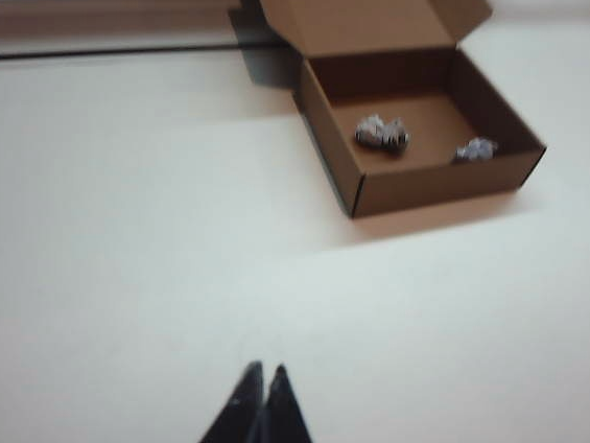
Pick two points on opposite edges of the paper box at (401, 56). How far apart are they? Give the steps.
Physical size ≈ 23.3 cm
Edge pixels: (300, 97), (472, 28)
Size in pixels = √((472 − 300)² + (97 − 28)²) = 185 px
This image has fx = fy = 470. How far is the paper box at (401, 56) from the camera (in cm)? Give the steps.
Depth = focal length × physical size / size in pixels = 470 × 23.3 / 185 = 59.2 cm
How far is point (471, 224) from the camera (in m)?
0.487
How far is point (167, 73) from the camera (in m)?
0.583
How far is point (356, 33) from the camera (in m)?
0.574
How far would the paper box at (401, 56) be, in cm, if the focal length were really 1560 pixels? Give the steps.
Depth = focal length × physical size / size in pixels = 1560 × 23.3 / 185 = 196.5 cm
